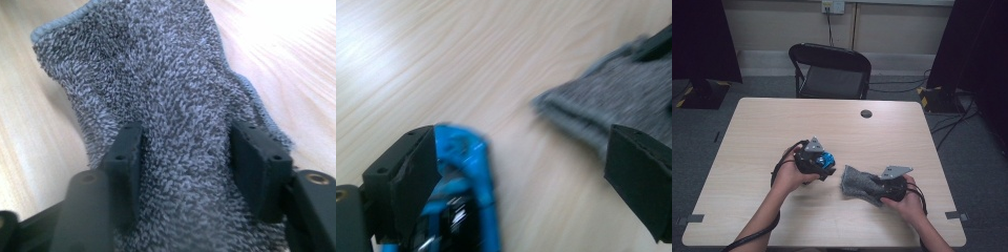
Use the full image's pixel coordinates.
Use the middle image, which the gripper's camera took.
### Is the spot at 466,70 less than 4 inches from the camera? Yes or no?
No

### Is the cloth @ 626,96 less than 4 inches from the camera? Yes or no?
No

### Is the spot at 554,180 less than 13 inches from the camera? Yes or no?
Yes

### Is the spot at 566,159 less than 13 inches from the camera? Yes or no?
Yes

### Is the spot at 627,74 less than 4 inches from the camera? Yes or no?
No

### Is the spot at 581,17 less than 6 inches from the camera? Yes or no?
No

